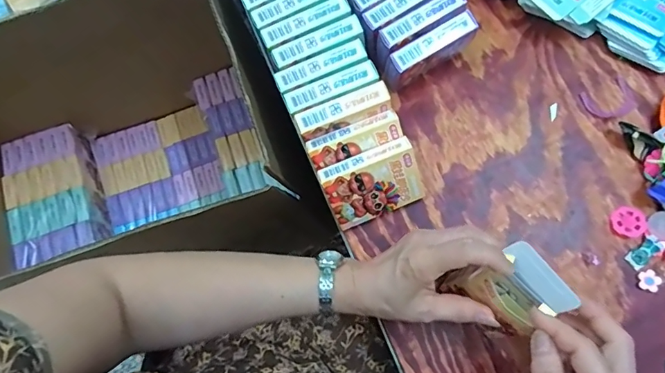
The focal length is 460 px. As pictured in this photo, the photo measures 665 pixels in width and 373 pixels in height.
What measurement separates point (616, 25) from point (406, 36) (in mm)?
231

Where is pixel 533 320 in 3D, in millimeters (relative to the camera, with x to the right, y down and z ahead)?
(155, 103, 344)

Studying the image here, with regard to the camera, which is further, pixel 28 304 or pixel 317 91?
pixel 317 91

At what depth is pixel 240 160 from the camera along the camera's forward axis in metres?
0.86

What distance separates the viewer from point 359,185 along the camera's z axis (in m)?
0.43

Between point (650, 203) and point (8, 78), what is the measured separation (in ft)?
2.58

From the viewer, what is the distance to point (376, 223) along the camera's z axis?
0.47 meters

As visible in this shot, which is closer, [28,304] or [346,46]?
[28,304]

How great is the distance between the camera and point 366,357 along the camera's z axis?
0.49 metres

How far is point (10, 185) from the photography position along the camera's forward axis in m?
0.90

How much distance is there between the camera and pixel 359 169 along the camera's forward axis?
423mm

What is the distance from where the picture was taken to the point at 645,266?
16.96 inches

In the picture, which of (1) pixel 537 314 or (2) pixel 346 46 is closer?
(1) pixel 537 314

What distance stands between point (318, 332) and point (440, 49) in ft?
1.06

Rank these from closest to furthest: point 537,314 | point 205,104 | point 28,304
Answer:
point 28,304 < point 537,314 < point 205,104

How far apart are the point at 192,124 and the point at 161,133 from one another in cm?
7.1

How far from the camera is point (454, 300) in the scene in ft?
1.20

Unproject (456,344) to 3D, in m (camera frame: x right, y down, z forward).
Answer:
(0.121, 0.152, 0.437)

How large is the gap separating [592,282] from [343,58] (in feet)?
1.08

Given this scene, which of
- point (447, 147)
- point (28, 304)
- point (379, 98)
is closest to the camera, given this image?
point (28, 304)

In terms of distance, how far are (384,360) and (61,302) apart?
1.022 ft

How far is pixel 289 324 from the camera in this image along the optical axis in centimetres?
50.2

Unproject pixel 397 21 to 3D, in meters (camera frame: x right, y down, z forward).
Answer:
(0.065, -0.163, 0.443)
